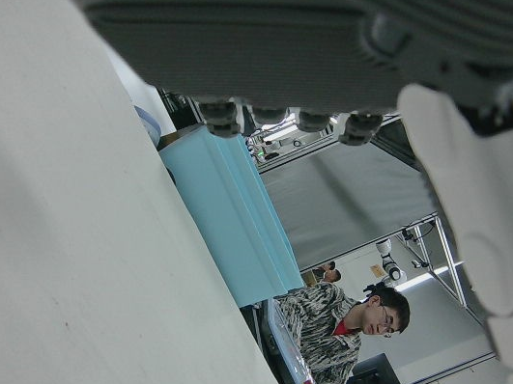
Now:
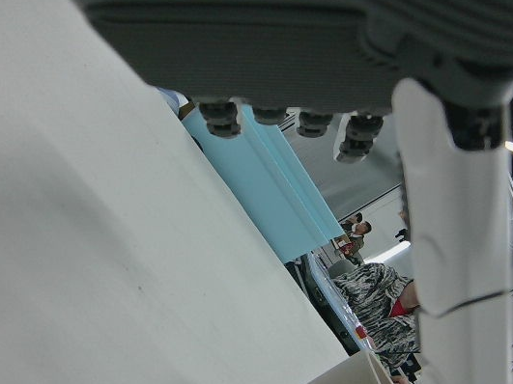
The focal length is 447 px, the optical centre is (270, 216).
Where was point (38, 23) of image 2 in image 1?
[22, 41]
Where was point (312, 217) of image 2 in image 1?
[274, 265]
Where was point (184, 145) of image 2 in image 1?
[155, 176]
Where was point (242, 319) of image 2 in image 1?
[178, 365]
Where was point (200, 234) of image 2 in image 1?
[151, 271]
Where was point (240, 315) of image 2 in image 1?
[176, 360]
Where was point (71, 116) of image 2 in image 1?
[35, 137]
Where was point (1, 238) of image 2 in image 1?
out of view
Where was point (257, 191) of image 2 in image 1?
[223, 231]
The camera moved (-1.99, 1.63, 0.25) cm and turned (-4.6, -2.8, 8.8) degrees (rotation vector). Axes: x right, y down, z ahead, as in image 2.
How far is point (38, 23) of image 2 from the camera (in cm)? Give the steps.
Same point in image 1: (22, 41)
Lens distortion: small
With the camera's turn undone = (22, 41) rotated by (4.6, 2.8, -8.8) degrees = (16, 43)
Parallax in x = 16 - 38 = -22 px
Pixels from centre = 16 - 270 = -254 px
Depth = (focal length * move right - pixels from centre * move ahead) / parallax = (447 * (-1.99) - (-254) * 0.25) / (-22) = (-889.53 - (-63.5)) / (-22) = -826.03 / (-22) = 37.5 cm
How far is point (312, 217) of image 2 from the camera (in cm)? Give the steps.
Same point in image 1: (274, 265)
Lens distortion: small
With the camera's turn undone = (274, 265) rotated by (4.6, 2.8, -8.8) degrees = (300, 226)
Parallax in x = 300 - 312 = -12 px
Pixels from centre = 300 - 270 = 30 px
Depth = (focal length * move right - pixels from centre * move ahead) / parallax = (447 * (-1.99) - 30 * 0.25) / (-12) = (-889.53 - 7.5) / (-12) = -897.03 / (-12) = 74.8 cm
